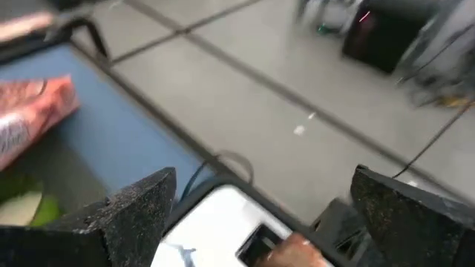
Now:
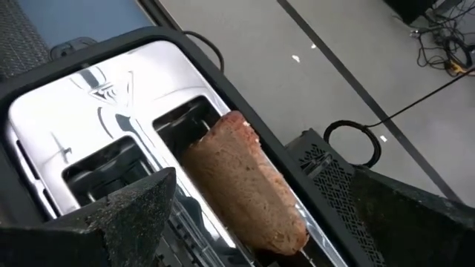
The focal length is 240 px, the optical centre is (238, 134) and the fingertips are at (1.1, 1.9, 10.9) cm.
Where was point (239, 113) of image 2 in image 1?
[299, 234]
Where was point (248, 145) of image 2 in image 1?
[311, 258]
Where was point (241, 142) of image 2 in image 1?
[305, 257]
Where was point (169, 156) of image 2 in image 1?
out of view
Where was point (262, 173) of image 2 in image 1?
out of view
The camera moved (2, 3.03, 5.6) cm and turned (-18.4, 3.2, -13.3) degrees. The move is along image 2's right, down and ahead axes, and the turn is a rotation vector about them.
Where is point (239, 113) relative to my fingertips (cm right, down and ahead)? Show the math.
Same point in image 1: (299, 234)
Lens distortion: small
Without the rotation = (299, 234) rotated by (18.4, -3.2, 13.3) degrees = (267, 160)
Shift in y = 160 - 113 = 47 px
Pixels from centre = 160 - 134 = 26 px
Depth = (focal length · move down - pixels from centre · move ahead) / shift = (240 · 3.03 - 26 · 5.6) / 47 = (727.2 - 145.6) / 47 = 581.6 / 47 = 12.4 cm
Right of the camera = (x - centre x) · depth / focal length = (239 - 238) · 12.4 / 240 = 0.1 cm
Down from the camera = (y - centre y) · depth / focal length = (113 - 134) · 12.4 / 240 = -1.1 cm
Offset = (right, down, depth) - fingertips = (0.1, -1.1, 12.4) - (1.1, 1.9, 10.9) = (-1.0, -3.0, 1.5) cm
Would the fingertips close on that exact spot? no
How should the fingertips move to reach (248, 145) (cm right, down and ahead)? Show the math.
Same point in image 1: (311, 258)
Lens distortion: small
Without the rotation = (311, 258) rotated by (18.4, -3.2, 13.3) degrees = (271, 181)
Shift in y = 181 - 145 = 36 px
Pixels from centre = 181 - 134 = 47 px
Depth = (focal length · move down - pixels from centre · move ahead) / shift = (240 · 3.03 - 47 · 5.6) / 36 = (727.2 - 263.2) / 36 = 464 / 36 = 12.9 cm
Right of the camera = (x - centre x) · depth / focal length = (248 - 238) · 12.9 / 240 = 0.5 cm
Down from the camera = (y - centre y) · depth / focal length = (145 - 134) · 12.9 / 240 = 0.6 cm
Offset = (right, down, depth) - fingertips = (0.5, 0.6, 12.9) - (1.1, 1.9, 10.9) = (-0.6, -1.3, 2.0) cm
Would the fingertips close on that exact spot? no
